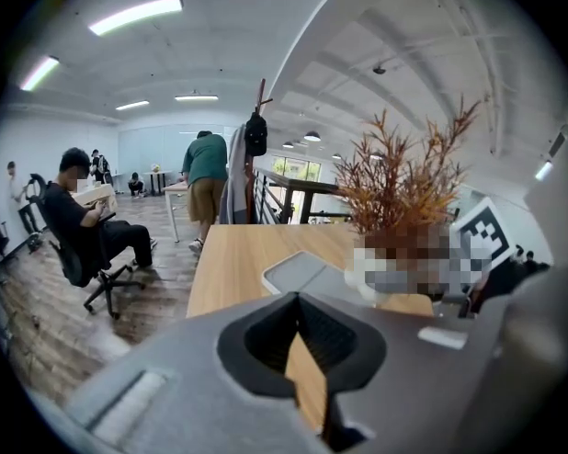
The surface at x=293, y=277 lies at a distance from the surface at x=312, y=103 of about 5.79m.
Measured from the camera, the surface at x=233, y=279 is 0.42m away.
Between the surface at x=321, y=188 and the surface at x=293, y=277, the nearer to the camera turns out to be the surface at x=293, y=277.
